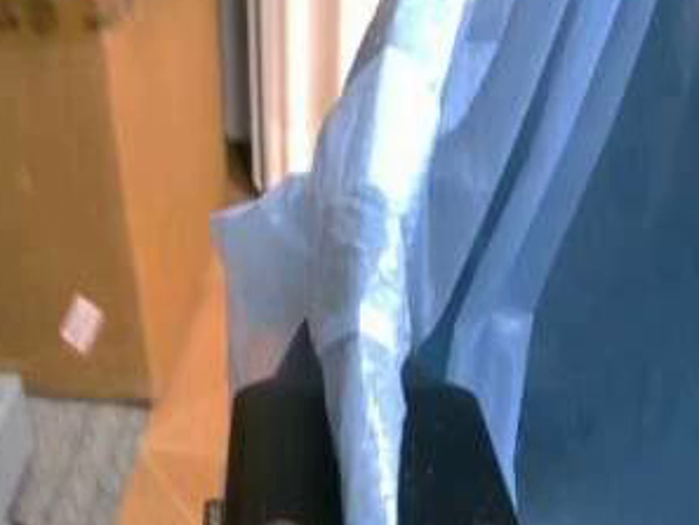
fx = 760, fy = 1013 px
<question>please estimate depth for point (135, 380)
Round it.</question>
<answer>approx. 0.74 meters</answer>
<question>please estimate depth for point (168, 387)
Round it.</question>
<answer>approx. 0.78 meters</answer>
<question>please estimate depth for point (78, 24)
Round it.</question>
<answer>approx. 0.60 meters</answer>
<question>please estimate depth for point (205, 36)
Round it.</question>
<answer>approx. 0.86 meters</answer>
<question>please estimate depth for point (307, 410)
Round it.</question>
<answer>approx. 0.12 meters</answer>
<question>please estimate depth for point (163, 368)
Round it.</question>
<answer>approx. 0.77 meters</answer>
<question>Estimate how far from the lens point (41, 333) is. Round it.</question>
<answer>approx. 0.73 meters</answer>
